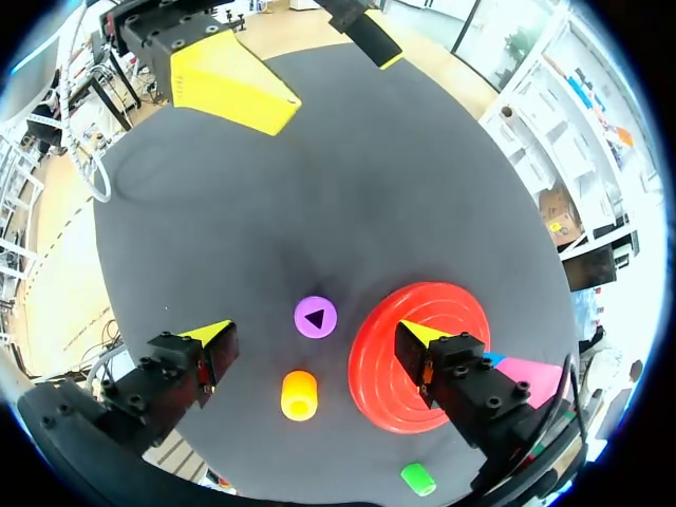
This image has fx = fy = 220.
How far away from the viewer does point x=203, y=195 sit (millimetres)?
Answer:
222
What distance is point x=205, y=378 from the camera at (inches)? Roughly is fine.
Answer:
3
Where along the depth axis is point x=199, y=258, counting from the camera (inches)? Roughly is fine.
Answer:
8
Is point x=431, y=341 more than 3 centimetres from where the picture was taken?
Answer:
yes
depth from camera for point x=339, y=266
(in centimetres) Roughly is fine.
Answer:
22
